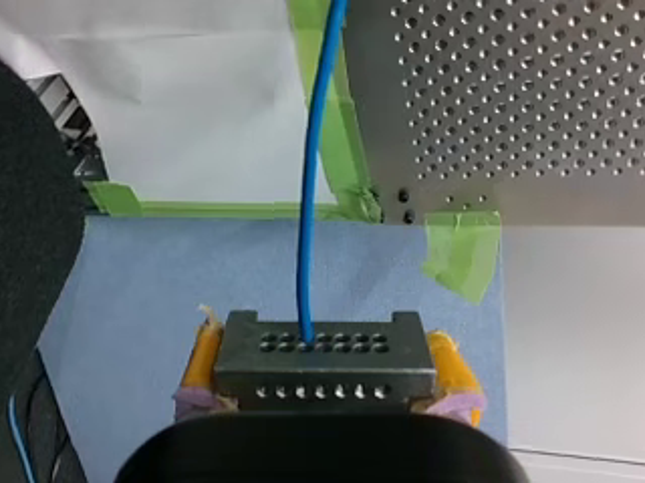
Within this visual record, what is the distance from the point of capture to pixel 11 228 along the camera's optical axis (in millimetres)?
567

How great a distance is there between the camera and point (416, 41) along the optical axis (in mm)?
444

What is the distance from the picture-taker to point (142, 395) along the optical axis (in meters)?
0.839

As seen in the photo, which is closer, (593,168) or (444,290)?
(593,168)

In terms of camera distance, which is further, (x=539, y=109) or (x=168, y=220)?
(x=168, y=220)

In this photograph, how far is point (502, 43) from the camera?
1.408 ft

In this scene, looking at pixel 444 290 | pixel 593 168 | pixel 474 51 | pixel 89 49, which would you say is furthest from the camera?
pixel 444 290

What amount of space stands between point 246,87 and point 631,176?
0.319 m

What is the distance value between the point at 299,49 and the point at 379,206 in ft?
0.565

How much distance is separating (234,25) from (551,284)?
47.4 cm

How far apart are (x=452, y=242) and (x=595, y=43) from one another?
0.752 feet

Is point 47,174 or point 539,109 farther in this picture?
point 47,174

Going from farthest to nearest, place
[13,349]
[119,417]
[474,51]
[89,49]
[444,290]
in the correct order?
[119,417]
[444,290]
[13,349]
[89,49]
[474,51]

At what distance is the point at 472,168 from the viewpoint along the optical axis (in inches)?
20.34

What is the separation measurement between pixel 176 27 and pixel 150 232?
0.300m

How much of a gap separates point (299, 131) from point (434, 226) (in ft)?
0.517

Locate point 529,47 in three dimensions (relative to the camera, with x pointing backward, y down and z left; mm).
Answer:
(-427, -134, -143)

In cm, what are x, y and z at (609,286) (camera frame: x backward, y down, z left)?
(-70.2, 5.2, -33.0)

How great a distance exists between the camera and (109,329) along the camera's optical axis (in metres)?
0.799

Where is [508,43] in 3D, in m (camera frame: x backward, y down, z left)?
(-0.428, -0.138, -0.129)

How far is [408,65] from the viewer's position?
460 mm

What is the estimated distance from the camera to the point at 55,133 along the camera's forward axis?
2.006ft

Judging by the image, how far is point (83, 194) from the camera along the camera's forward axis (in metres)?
0.678
